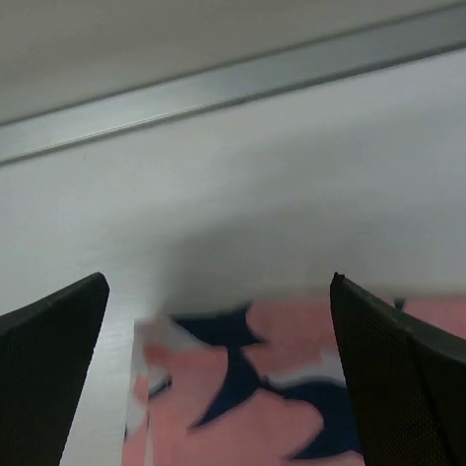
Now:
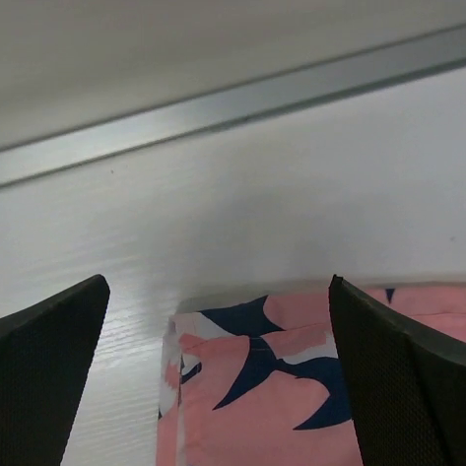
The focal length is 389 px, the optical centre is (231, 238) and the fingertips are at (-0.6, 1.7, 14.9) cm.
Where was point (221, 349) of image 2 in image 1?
[194, 361]
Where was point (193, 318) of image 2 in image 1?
[164, 324]
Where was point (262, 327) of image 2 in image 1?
[244, 338]
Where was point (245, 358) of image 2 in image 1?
[224, 373]
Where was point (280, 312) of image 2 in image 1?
[266, 322]
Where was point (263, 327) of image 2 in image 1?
[245, 338]
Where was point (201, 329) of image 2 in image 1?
[170, 336]
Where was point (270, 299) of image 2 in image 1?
[254, 305]
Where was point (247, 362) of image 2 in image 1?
[225, 378]
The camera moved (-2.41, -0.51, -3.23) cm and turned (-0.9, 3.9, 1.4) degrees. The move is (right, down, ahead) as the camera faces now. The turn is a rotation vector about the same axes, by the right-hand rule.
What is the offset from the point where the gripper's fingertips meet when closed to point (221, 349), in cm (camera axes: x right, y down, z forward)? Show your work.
Match in image 1: (194, 361)
Lens distortion: small
Without the rotation = (194, 361) rotated by (0.9, -3.9, -1.4) degrees = (170, 357)
Disparity in x = 170 − 221 = -51 px
Pixels from centre = 170 − 231 = -61 px
Depth = (focal length × move right − pixels from centre × move ahead) / disparity = (389 × (-2.41) − (-61) × (-3.23)) / (-51) = (-937.49 − 197.03) / (-51) = -1134.52 / (-51) = 22.2 cm
Right of the camera = (x − centre x) × depth / focal length = (221 − 231) × 22.2 / 389 = -0.6 cm
Down from the camera = (y − centre y) × depth / focal length = (349 − 238) × 22.2 / 389 = 6.3 cm
From the fingertips = (right, down, depth) − fingertips = (-0.6, 6.3, 22.2) − (-0.6, 1.7, 14.9) = (0.0, 4.6, 7.3) cm
Between the fingers? no
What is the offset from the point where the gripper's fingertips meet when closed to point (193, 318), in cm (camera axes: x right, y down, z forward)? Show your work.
Match in image 1: (164, 324)
Lens distortion: small
Without the rotation = (164, 324) rotated by (0.9, -3.9, -1.4) degrees = (139, 321)
Disparity in x = 139 − 193 = -54 px
Pixels from centre = 139 − 231 = -92 px
Depth = (focal length × move right − pixels from centre × move ahead) / disparity = (389 × (-2.41) − (-92) × (-3.23)) / (-54) = (-937.49 − 297.16) / (-54) = -1234.65 / (-54) = 22.9 cm
Right of the camera = (x − centre x) × depth / focal length = (193 − 231) × 22.9 / 389 = -2.2 cm
Down from the camera = (y − centre y) × depth / focal length = (318 − 238) × 22.9 / 389 = 4.7 cm
From the fingertips = (right, down, depth) − fingertips = (-2.2, 4.7, 22.9) − (-0.6, 1.7, 14.9) = (-1.6, 3.0, 8.0) cm
Between the fingers? no
